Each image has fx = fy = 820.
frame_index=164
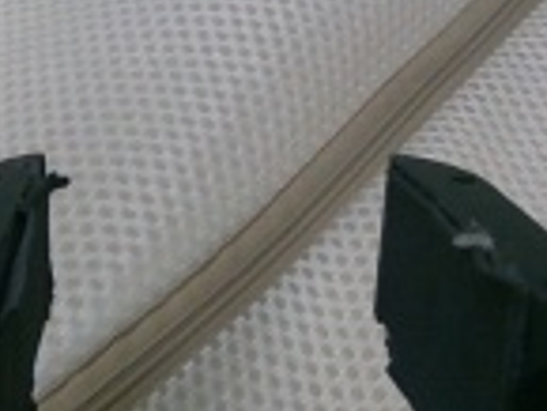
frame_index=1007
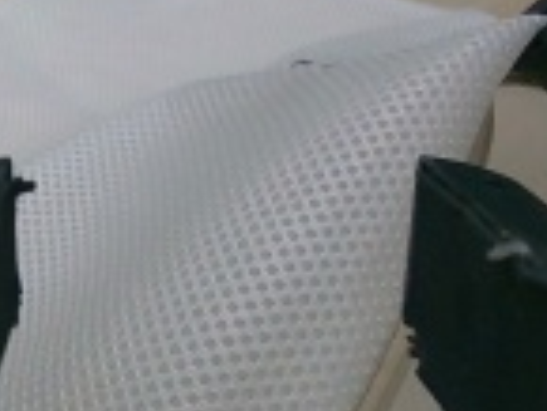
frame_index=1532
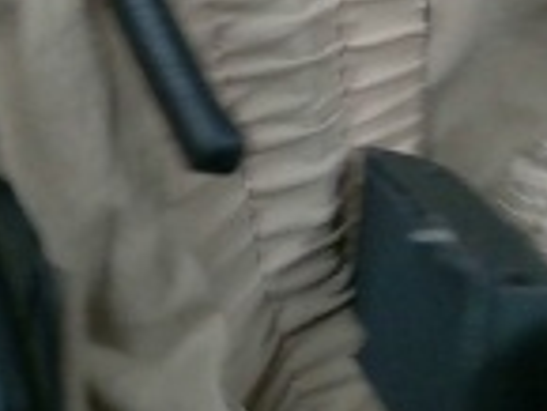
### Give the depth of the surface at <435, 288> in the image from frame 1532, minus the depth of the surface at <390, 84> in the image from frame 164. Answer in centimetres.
-12.0 cm

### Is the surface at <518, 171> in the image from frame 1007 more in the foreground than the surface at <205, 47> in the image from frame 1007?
yes

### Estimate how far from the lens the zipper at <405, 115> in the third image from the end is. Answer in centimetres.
20.3 cm

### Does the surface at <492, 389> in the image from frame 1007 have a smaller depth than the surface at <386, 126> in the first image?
yes

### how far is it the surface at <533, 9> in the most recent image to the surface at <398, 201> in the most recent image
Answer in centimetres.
3.4 cm

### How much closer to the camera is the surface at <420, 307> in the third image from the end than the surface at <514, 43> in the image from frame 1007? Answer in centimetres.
14.1 cm

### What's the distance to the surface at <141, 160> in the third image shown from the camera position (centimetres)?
9.0 cm

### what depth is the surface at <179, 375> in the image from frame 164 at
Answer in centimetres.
15.3 cm

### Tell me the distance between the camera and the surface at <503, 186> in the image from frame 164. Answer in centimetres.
19.9 cm

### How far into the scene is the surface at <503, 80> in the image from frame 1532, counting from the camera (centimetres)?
10.5 cm

